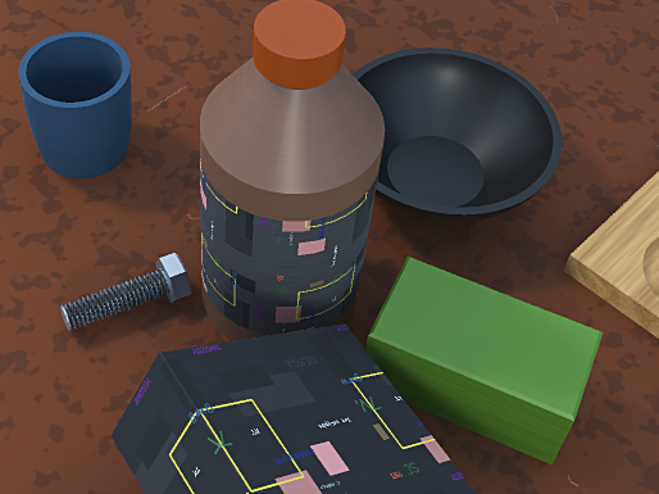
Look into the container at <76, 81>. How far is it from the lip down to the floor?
4.6 cm.
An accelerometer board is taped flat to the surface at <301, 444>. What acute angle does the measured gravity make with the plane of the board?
61°.
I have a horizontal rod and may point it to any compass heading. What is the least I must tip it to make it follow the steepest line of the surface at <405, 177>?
0°.
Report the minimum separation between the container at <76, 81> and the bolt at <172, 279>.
6.1 cm.
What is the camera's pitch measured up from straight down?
38°.
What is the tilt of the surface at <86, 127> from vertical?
1°.
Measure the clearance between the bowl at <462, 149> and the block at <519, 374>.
2.6 cm.
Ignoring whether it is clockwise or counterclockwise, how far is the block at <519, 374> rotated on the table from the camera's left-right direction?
23°.
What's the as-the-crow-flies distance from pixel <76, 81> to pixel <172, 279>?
12.1 cm.
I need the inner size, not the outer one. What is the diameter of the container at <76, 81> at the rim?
4.2 cm.
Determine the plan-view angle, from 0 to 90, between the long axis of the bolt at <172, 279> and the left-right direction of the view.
29°.
